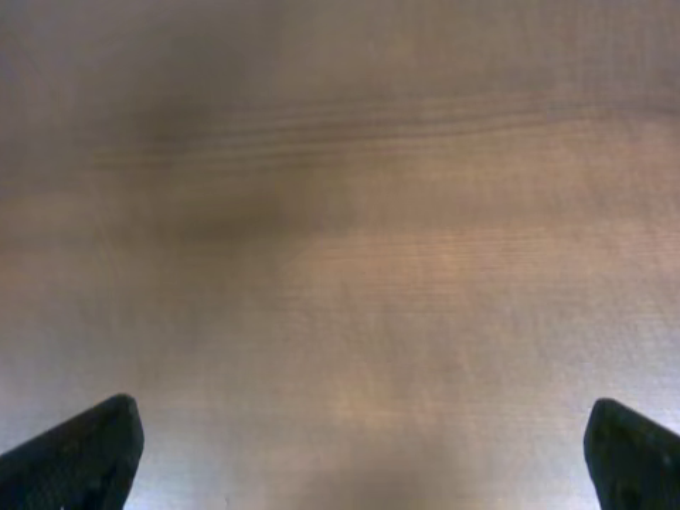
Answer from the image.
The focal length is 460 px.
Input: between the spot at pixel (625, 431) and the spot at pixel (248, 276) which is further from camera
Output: Looks like the spot at pixel (248, 276).
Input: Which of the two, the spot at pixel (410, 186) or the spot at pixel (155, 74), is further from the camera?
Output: the spot at pixel (155, 74)
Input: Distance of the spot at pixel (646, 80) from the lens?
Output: About 28.1 cm from the camera.
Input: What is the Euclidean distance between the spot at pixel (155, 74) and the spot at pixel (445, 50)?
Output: I get 23.1 cm.
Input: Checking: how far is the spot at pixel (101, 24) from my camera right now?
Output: It's roughly 39.9 cm from the lens.
